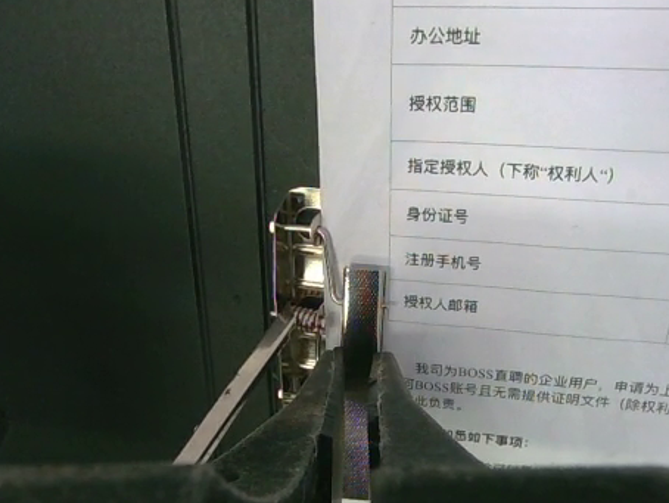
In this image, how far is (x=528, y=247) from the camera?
0.436 ft

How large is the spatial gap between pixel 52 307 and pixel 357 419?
98 millimetres

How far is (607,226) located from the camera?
12.7 cm

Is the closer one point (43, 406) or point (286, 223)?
point (286, 223)

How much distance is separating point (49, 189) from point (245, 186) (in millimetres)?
58

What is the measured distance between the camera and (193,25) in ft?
0.461

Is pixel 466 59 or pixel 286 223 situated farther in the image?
pixel 286 223

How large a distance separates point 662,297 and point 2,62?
17.5 cm

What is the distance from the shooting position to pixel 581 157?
0.124 meters

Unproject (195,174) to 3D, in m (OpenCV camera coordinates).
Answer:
(-0.035, -0.019, 0.152)

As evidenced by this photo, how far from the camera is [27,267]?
177 mm

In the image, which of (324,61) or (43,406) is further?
(43,406)

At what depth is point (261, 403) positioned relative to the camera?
169 mm

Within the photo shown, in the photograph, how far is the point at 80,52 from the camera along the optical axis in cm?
15.1

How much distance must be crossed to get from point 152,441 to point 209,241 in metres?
0.074

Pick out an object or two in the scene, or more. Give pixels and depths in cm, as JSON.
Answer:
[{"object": "silver clip", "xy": [298, 251], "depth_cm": 15.0}]

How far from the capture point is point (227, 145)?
0.483ft

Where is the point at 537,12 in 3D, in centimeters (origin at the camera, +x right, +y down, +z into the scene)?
(4.2, -4.9, 11.8)
